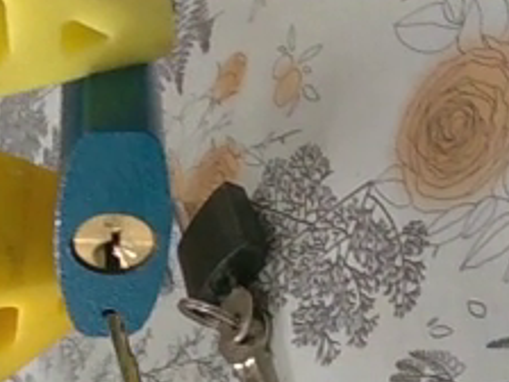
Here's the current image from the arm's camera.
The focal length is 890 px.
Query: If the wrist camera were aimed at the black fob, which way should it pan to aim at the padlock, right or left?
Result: Left
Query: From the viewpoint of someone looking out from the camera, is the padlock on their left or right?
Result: Left
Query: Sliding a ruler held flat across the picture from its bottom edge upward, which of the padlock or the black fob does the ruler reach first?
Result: The black fob
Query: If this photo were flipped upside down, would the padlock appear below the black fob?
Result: Yes
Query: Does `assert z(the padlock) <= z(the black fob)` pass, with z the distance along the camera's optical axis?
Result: Yes
